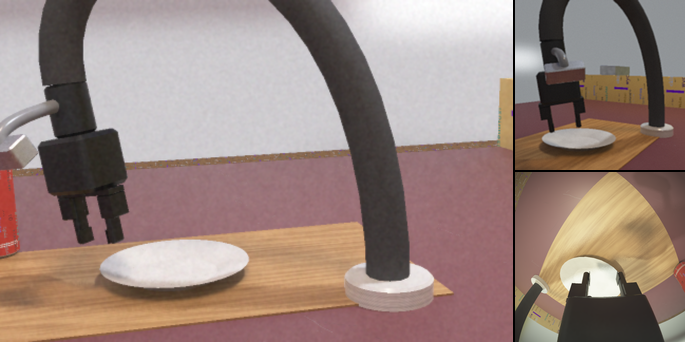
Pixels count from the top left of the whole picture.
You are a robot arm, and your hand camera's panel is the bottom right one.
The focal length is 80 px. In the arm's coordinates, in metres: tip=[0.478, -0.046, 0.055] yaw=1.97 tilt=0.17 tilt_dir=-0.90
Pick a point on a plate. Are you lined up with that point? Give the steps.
Plate: at (598, 276)
Where the gripper would land: (605, 262)
Gap right in the image ≈ -0.016 m
Gap up in the image ≈ -0.050 m
Image right, in the arm's axes = (cos(yaw), sin(yaw)) = (cos(1.97), sin(1.97)) = (-0.389, 0.921)
Image up, in the arm's axes = (-sin(yaw), cos(yaw)) = (-0.921, -0.389)
Move = gap right × image right + gap up × image up = -0.016 × (-0.389, 0.921) + (-0.050) × (-0.921, -0.389) = (0.052, 0.005) m
New position = tip + move = (0.478, -0.046) + (0.052, 0.005) = (0.530, -0.041) m
Distance to move = √(0.052² + 0.005²) = 0.052 m
Lined up (within 0.02 m)? 0.052 ≥ 0.02, so no
